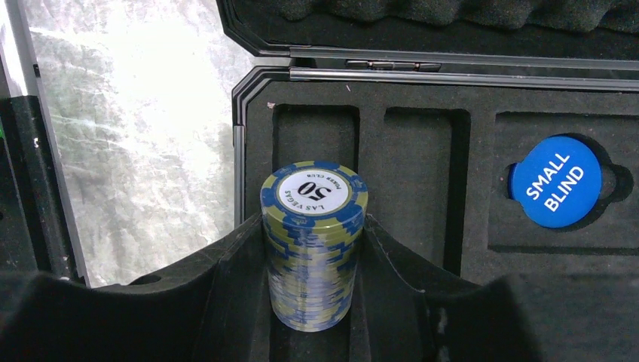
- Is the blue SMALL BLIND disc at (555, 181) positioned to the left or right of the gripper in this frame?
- Right
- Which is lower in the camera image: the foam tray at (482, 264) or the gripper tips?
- The foam tray at (482, 264)
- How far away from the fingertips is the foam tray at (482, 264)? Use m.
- Approximately 0.085 metres
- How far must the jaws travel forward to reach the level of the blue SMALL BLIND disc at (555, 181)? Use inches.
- Approximately 1.1 inches
